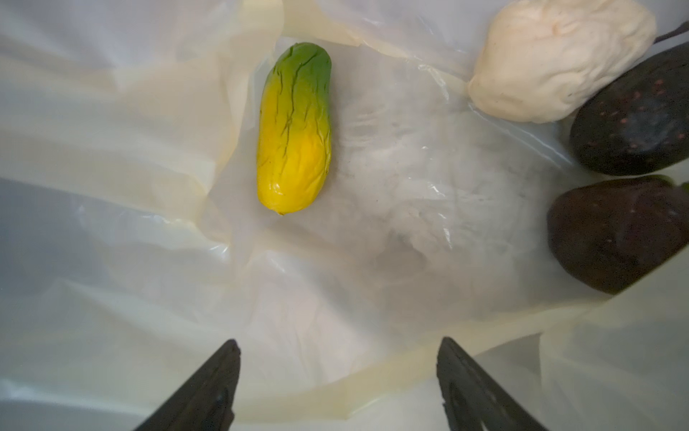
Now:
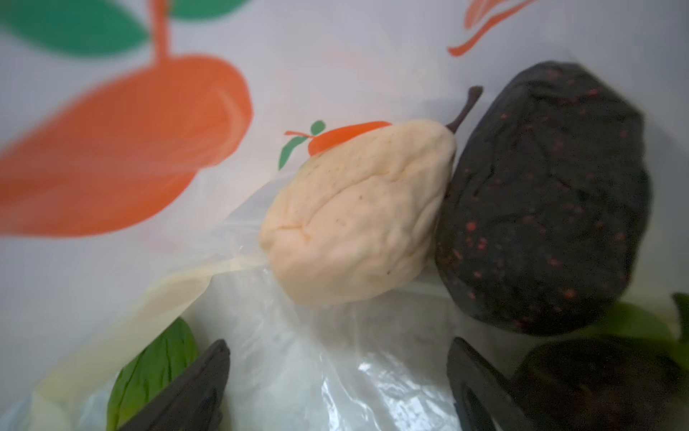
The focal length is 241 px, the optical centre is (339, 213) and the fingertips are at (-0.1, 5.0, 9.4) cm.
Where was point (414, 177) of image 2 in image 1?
[627, 45]
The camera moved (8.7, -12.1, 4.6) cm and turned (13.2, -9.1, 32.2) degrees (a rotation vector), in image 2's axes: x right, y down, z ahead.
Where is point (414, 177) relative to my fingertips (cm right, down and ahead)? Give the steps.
In image 1: (627, 45)
Lens distortion: small
Corrected for the turn = (627, 45) rotated by (-13.2, 9.1, -32.2) degrees = (537, -30)
Shift in y = -30 - 177 = -207 px
Pixels from centre = -30 - 213 = -243 px
Depth = (focal length * move down - pixels from centre * move ahead) / shift = (241 * (-12.1) - (-243) * 4.6) / (-207) = (-2916.1 - (-1117.8)) / (-207) = -1798.3 / (-207) = 8.7 cm
Right of the camera = (x - centre x) * depth / focal length = (414 - 339) * 8.7 / 241 = 2.7 cm
Down from the camera = (y - centre y) * depth / focal length = (177 - 213) * 8.7 / 241 = -1.3 cm
From the fingertips = (right, down, depth) - fingertips = (2.7, -1.3, 8.7) - (-0.1, 5.0, 9.4) = (2.8, -6.3, -0.7) cm
Between the fingers? no
